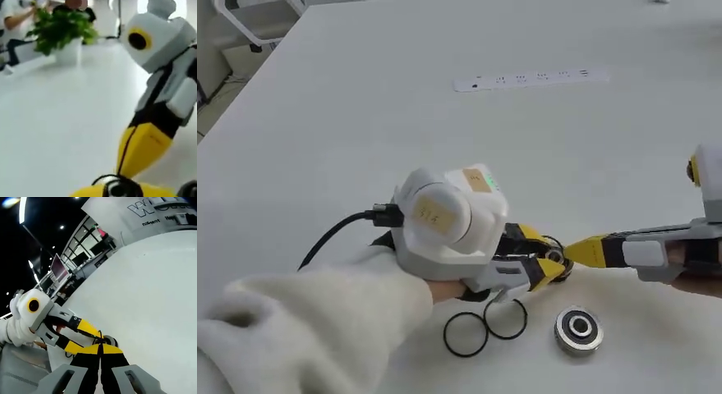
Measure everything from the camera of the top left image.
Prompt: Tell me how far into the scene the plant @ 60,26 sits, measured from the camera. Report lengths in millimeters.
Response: around 632 millimeters

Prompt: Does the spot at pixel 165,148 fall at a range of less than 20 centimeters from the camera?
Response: yep

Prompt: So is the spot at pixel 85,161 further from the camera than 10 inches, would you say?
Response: nope

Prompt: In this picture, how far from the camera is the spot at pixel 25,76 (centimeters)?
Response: around 65.8 centimeters

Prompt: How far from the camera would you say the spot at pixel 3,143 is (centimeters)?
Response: around 21.8 centimeters

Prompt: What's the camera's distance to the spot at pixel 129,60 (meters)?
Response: around 0.742 meters

